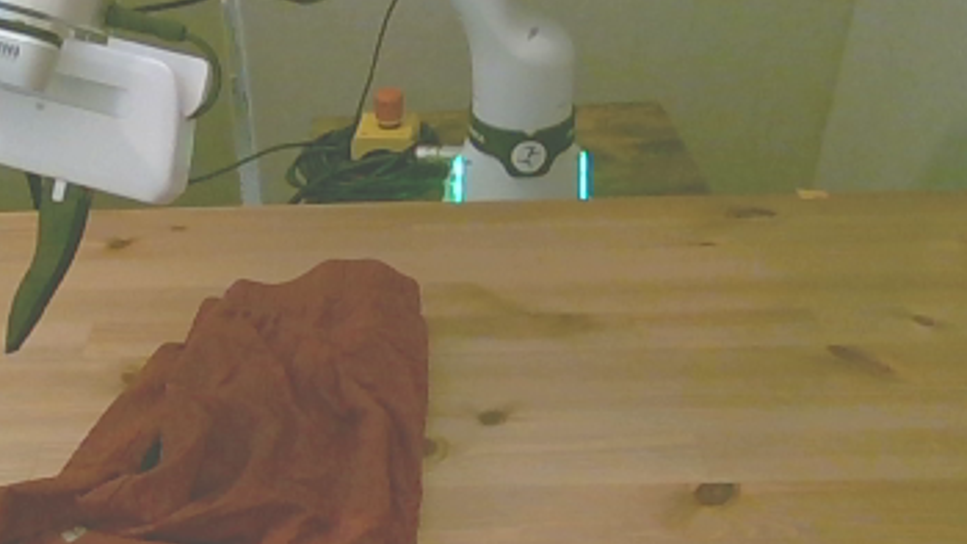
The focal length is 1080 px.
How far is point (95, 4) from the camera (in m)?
0.562
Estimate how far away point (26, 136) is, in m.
0.570
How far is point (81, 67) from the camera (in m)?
0.563
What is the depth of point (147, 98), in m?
0.559
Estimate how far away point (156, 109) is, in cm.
55.9
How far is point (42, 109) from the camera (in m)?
0.568
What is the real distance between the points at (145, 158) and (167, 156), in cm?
1.2
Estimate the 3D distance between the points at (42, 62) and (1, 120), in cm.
3.8
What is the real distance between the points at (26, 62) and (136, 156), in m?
0.078
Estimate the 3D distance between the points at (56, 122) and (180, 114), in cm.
6.5
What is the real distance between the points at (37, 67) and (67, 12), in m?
0.037
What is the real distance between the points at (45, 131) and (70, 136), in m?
0.014
